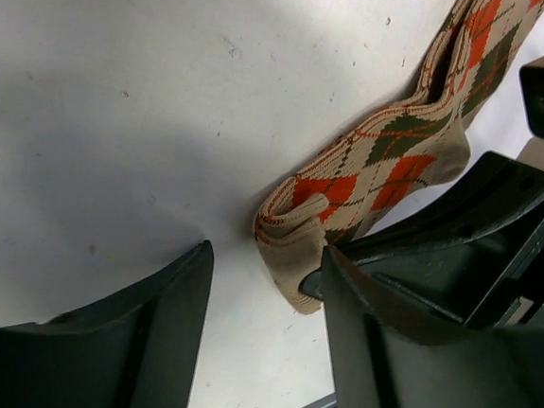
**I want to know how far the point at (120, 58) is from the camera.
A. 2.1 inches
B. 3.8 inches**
B

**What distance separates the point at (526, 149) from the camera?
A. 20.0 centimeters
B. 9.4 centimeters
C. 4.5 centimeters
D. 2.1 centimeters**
A

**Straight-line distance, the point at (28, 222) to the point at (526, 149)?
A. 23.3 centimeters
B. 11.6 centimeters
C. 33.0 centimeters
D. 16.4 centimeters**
A

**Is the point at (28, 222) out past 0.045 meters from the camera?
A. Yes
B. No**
A

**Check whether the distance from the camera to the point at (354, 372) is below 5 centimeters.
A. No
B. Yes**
A

